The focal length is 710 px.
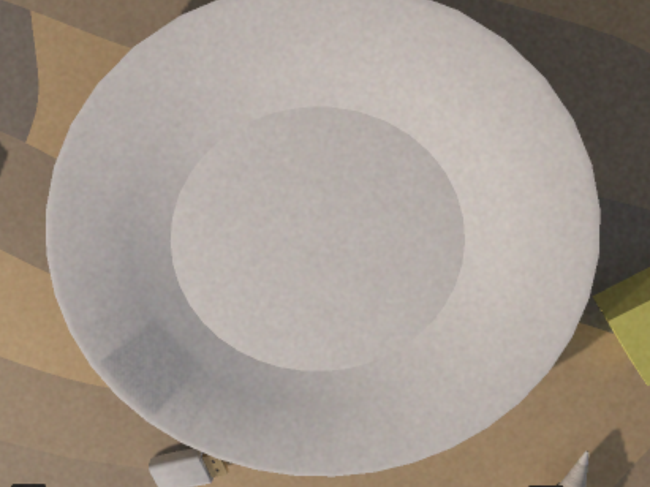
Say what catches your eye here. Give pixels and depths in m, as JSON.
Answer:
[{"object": "plate", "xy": [323, 228], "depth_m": 0.290}, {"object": "plug", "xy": [185, 470], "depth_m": 0.341}]

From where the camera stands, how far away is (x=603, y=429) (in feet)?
1.121

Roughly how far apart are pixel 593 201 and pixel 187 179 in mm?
151

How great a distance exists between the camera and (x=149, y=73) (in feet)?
0.807

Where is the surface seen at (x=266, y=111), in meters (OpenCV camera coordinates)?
(-0.022, -0.049, 0.269)

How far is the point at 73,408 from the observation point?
33.5cm

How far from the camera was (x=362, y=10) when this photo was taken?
23.8cm

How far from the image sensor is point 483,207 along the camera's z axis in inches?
11.18

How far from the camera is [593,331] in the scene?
0.318m

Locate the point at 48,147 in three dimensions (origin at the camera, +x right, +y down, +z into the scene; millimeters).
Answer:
(-110, -38, 278)

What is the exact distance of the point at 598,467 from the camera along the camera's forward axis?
352 mm

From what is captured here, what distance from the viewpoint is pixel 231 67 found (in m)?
0.253
